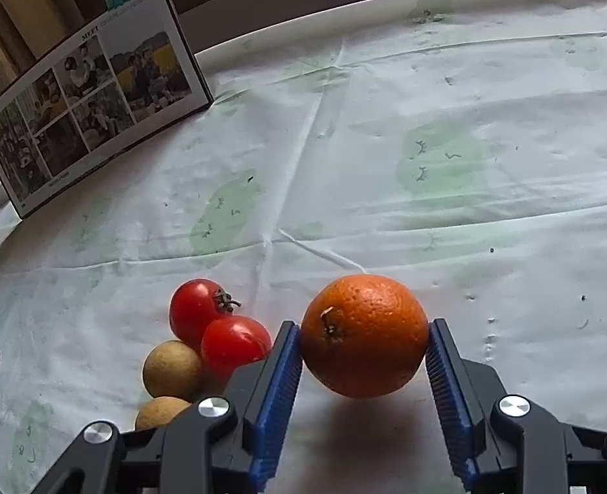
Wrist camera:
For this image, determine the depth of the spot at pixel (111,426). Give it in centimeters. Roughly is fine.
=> Roughly 7 cm from the viewpoint.
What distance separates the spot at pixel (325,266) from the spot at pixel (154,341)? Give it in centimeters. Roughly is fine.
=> About 10 cm, straight-line.
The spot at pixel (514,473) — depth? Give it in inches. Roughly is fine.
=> Roughly 2 in from the viewpoint.
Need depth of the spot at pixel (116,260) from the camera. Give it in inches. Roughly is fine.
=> Roughly 10 in.
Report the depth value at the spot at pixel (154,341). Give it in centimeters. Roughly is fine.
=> 19 cm or so.
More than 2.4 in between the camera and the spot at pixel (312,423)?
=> Yes
